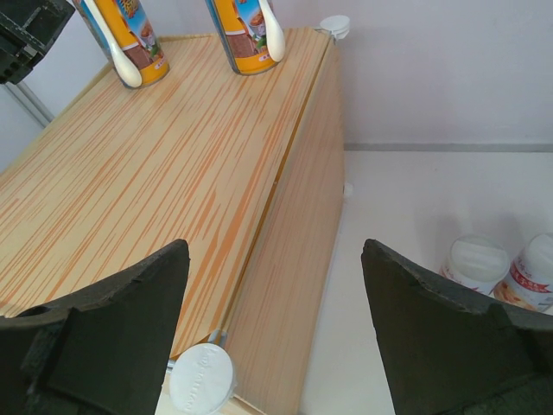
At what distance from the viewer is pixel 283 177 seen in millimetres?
276

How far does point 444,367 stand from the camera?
0.078m

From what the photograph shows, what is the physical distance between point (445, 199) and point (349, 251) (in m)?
0.199

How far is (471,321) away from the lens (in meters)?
0.068

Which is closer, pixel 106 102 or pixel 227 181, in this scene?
pixel 227 181

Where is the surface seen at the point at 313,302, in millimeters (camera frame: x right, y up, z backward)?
(45, -127, -451)

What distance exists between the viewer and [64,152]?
35.5cm

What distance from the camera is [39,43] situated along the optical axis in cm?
32.4

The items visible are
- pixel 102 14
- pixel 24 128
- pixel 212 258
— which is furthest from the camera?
pixel 24 128

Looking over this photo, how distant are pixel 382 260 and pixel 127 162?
28.0 centimetres

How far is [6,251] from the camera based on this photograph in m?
0.275

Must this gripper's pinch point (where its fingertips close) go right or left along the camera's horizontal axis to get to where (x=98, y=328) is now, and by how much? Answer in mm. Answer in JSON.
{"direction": "left", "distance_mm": 37}

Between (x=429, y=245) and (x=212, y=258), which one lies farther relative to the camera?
(x=429, y=245)

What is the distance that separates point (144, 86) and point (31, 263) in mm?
250

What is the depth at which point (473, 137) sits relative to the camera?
663 mm

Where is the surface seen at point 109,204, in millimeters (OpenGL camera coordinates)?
(-146, 2, -288)

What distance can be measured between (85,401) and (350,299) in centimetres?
48.1

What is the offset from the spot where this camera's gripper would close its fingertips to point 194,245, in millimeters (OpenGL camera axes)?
(-58, -10, -90)

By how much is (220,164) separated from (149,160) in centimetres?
7.6

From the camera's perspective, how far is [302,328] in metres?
0.407

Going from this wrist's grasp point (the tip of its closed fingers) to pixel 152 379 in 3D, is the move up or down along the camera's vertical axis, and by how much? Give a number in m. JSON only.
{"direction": "down", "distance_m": 0.037}

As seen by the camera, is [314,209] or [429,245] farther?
[429,245]

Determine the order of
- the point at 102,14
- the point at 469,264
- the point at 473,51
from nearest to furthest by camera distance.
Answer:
the point at 102,14, the point at 469,264, the point at 473,51

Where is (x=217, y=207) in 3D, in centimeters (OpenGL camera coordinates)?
(-4.8, 0.0, -26.0)

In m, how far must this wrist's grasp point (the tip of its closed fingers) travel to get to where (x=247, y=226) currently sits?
0.093

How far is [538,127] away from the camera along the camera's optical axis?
616 millimetres

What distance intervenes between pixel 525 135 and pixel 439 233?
28.3cm
